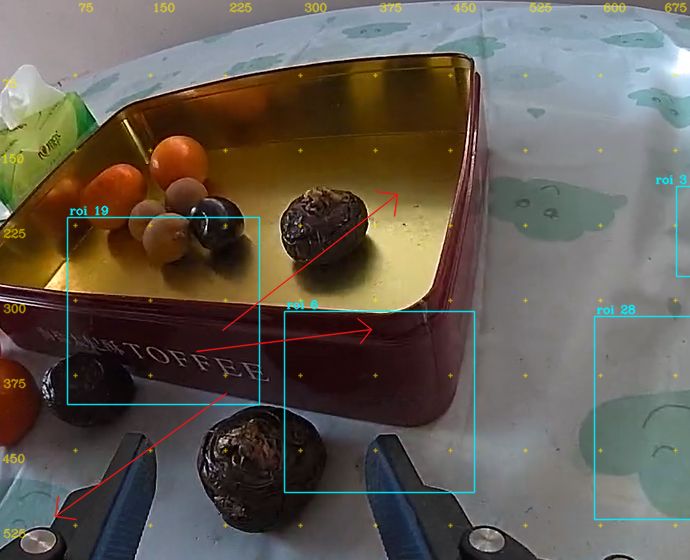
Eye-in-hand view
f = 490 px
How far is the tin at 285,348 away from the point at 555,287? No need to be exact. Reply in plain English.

Best guess: 11 centimeters.

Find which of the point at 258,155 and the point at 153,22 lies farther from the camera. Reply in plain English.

Looks like the point at 153,22.

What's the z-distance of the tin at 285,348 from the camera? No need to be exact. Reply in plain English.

I'd estimate 14 centimeters.

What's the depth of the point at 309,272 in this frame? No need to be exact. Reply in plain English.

Around 21 centimeters.

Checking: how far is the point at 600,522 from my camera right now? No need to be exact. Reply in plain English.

Approximately 11 centimeters.

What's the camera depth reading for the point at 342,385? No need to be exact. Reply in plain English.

The point at 342,385 sits about 14 centimeters away.

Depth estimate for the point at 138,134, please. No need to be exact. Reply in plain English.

Looks like 31 centimeters.

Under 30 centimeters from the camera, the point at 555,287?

Yes

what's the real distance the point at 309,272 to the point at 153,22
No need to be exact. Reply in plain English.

roughly 77 centimeters

